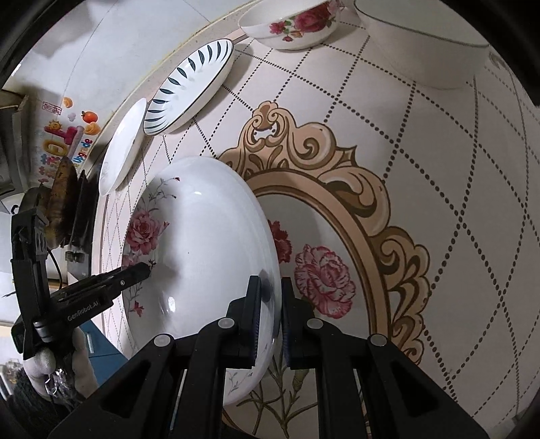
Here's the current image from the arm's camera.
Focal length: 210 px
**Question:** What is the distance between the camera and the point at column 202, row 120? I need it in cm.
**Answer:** The point at column 202, row 120 sits about 21.6 centimetres away.

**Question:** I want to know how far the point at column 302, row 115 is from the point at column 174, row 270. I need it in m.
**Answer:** Approximately 0.176 metres.

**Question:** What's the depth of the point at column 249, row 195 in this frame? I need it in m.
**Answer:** 0.112 metres from the camera.

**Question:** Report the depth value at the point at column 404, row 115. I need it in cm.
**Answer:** Its depth is about 11.0 centimetres.

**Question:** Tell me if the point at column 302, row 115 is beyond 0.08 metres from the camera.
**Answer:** yes

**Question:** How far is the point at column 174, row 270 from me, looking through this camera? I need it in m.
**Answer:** I'd estimate 0.178 metres.

